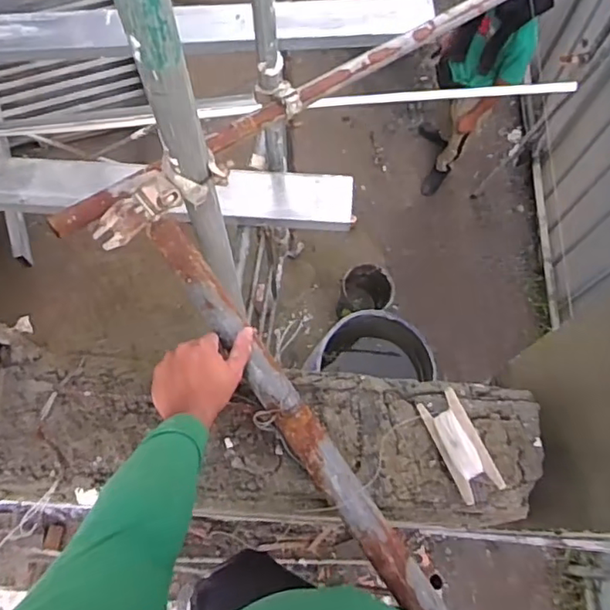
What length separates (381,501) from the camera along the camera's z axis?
0.782 m

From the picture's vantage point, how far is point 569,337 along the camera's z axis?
32.72 inches

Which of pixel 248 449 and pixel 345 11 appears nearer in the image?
pixel 248 449

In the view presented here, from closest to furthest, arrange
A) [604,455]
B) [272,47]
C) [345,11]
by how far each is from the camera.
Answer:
[604,455] < [272,47] < [345,11]

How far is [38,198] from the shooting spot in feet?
5.203

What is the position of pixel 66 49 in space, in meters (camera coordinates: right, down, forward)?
(-0.753, -0.807, 1.831)

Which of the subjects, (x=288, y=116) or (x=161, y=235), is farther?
(x=288, y=116)

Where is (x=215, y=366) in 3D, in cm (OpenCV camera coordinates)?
(-11.5, 7.8, 74.1)

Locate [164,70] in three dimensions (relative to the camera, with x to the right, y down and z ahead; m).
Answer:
(-0.134, -0.223, 0.553)

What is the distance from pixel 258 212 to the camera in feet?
5.466

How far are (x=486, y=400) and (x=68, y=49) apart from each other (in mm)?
1721

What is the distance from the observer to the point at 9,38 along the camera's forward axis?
181.2 centimetres

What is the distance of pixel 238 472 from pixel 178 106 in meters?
0.472

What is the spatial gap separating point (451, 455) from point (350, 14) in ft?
4.862

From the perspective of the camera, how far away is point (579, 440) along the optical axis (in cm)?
79.5

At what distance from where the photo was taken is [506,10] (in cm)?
246.6

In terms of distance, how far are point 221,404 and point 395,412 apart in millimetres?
250

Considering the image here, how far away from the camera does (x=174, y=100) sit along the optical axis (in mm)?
597

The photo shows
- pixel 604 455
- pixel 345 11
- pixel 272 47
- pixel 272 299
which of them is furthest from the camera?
pixel 272 299

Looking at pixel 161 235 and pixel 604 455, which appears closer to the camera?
pixel 604 455

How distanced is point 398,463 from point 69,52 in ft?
5.687

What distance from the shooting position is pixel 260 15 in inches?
45.42

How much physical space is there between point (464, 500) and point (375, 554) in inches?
5.48
